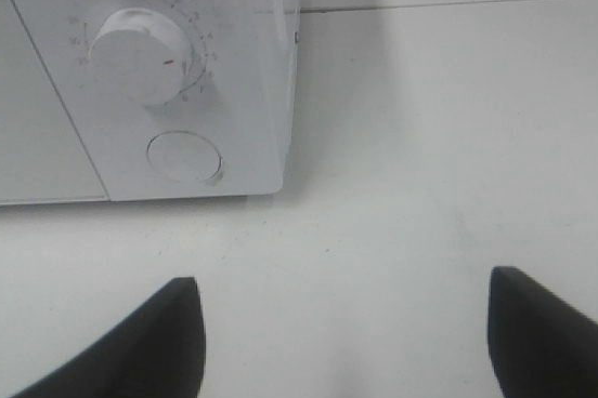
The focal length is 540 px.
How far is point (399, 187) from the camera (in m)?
0.32
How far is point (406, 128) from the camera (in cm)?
36.5
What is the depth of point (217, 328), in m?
0.25
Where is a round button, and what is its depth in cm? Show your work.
Location: (185, 156)
Opposite edges: (146, 157), (221, 157)
Apparent size = 221 − 146 = 75 px
Actual size ≈ 3.7 cm
Depth = focal length × actual size / apparent size = 540 × 3.7 / 75 = 26.6 cm
